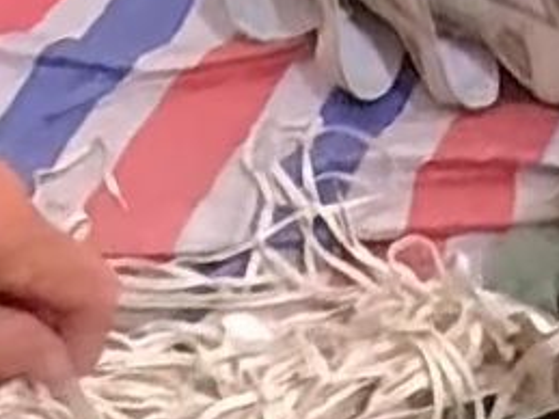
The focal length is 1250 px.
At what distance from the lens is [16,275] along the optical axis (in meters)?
0.358

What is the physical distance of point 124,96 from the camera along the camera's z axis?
3.485 ft

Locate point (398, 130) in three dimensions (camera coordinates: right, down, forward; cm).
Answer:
(9.6, -6.5, 103.8)

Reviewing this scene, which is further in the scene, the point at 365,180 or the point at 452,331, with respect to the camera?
the point at 365,180

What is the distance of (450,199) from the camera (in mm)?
1001

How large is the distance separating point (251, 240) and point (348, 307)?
0.310ft

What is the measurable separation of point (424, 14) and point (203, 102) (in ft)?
0.655

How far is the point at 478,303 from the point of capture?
2.875 feet

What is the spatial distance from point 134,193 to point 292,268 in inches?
5.56

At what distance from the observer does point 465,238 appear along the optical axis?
3.226ft

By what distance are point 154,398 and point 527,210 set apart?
0.348 metres

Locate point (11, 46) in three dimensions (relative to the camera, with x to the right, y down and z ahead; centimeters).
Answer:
(-23.4, -14.3, 107.8)

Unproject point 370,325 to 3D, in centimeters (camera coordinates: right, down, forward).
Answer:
(6.1, 7.9, 87.7)

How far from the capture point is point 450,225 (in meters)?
0.991

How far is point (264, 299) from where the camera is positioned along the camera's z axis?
3.022 feet

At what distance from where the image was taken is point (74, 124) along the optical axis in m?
1.043

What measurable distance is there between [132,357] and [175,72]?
0.329 metres

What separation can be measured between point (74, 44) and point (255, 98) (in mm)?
171

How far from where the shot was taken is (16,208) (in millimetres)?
351
